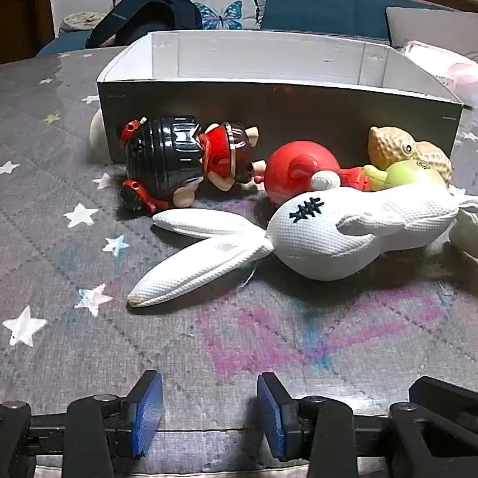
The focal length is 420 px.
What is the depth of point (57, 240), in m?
0.253
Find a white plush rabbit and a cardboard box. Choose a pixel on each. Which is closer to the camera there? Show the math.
White plush rabbit: pixel (327, 232), depth ≈ 19.3 cm
Cardboard box: pixel (321, 88), depth ≈ 26.0 cm
Depths: 19.3 < 26.0
Closer to the camera: white plush rabbit
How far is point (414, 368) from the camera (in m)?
0.183
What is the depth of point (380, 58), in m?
0.398
